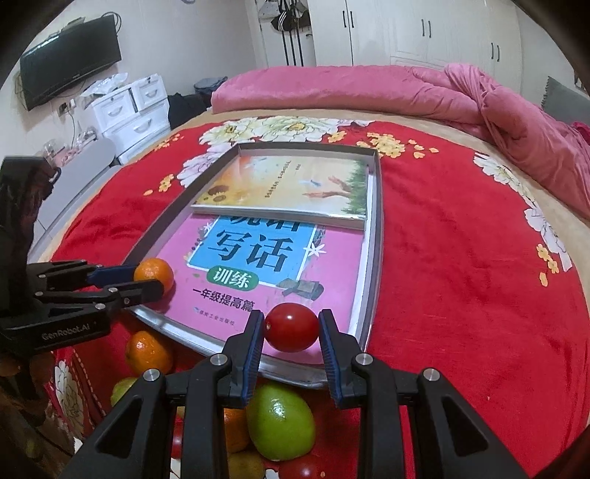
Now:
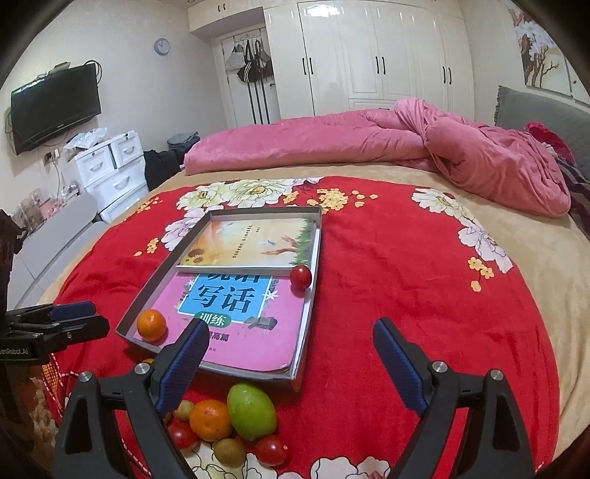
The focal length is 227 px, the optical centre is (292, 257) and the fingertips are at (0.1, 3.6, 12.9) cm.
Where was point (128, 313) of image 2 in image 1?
[126, 261]
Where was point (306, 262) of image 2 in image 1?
[363, 211]
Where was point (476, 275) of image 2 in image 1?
[544, 266]
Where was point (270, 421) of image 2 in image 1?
[307, 441]
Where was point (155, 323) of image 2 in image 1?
[159, 276]
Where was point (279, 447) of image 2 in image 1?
[314, 473]
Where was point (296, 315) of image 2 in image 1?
[349, 282]
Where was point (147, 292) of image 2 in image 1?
[152, 236]
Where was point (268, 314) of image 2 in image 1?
[311, 277]
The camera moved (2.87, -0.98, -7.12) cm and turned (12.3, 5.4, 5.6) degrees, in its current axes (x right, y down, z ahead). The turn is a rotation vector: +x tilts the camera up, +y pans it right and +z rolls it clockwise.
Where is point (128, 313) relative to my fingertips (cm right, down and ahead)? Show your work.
Match in image 1: (126, 261)
Lens distortion: too large to triangulate
Depth ≈ 22.8 cm
Right of the camera ≈ -21.1 cm
Down from the camera ≈ 7.1 cm
Offset = (right, down, depth) - fingertips = (-21.1, 7.1, 22.8) - (0.1, 3.6, 12.9) = (-21.2, 3.5, 9.9) cm
Is that point where the fingertips would close? no
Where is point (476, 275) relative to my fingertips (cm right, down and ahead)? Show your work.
Match in image 1: (544, 266)
Lens distortion: too large to triangulate
Depth ≈ 23.1 cm
Right of the camera ≈ 24.9 cm
Down from the camera ≈ 2.4 cm
Offset = (right, down, depth) - fingertips = (24.9, 2.4, 23.1) - (0.1, 3.6, 12.9) = (24.8, -1.2, 10.2) cm
Is that point where the fingertips would close? no
